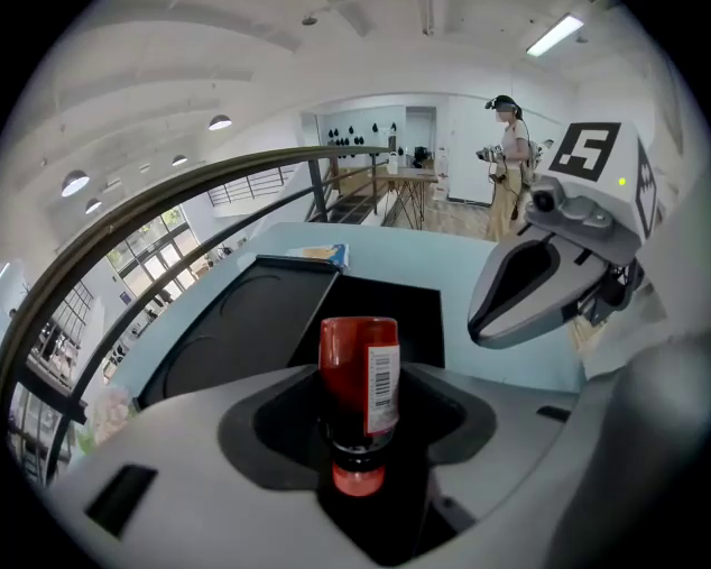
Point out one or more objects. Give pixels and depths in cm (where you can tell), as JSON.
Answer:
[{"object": "person", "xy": [514, 144]}, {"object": "small red bottle", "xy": [359, 373], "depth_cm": 7.8}]

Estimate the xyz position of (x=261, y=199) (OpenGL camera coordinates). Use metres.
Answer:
(-2.624, 2.391, -4.133)

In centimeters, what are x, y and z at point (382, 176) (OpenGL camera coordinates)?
(26.1, 103.8, -146.3)

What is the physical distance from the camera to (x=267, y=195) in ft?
13.556

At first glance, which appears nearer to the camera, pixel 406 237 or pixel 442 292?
pixel 442 292

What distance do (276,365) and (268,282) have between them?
0.368ft

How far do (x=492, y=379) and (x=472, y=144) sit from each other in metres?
4.718

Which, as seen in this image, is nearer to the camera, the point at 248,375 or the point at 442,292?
the point at 248,375

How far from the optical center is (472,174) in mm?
2993

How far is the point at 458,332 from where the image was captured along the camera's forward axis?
0.202 metres

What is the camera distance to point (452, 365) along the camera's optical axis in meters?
0.171

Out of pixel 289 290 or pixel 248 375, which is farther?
pixel 289 290

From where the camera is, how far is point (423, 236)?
1.310 feet

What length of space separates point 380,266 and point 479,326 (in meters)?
0.231

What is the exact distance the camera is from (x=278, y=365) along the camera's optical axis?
0.120m

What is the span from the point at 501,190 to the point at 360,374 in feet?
6.512

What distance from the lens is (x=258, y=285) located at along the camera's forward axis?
0.639 ft

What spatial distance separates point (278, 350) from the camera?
0.130m
